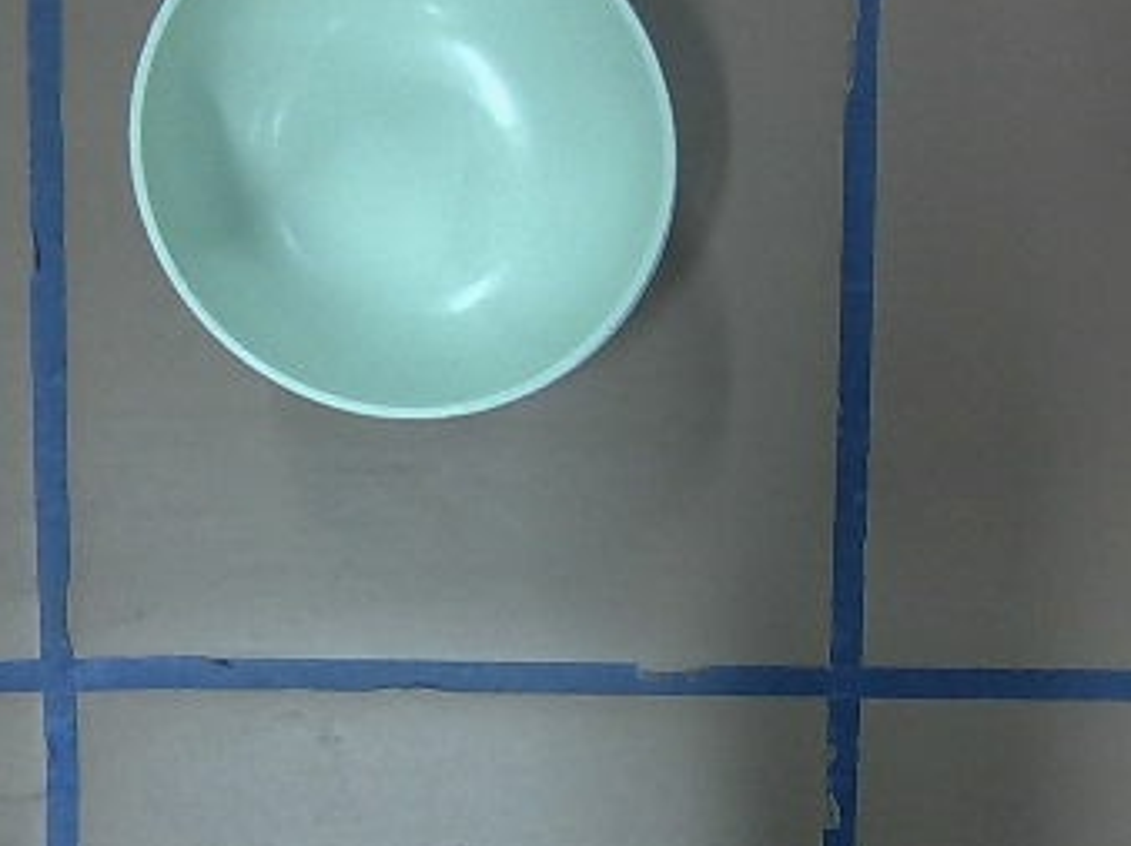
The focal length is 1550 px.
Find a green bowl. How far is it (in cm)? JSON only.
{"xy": [403, 122], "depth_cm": 45.2}
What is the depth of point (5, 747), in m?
0.476
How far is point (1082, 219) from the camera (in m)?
0.471
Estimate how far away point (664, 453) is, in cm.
47.5
